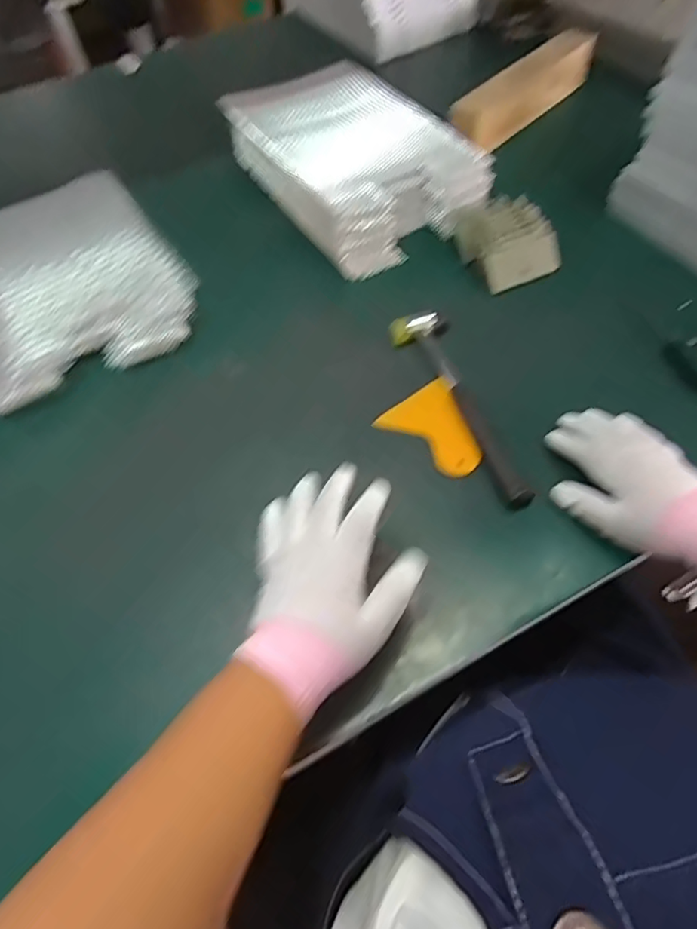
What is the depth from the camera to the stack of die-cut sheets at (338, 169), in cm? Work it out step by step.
Opposite edges: (241, 91), (402, 263)
Real size parallel to the image plane ≈ 31.2 cm
Apparent size = √((402 − 241)² + (263 − 91)²) = 236 px
Focal length ≈ 550 px
Distance = focal length × real size ÷ apparent size = 550 × 31.2 ÷ 236 = 72.7 cm
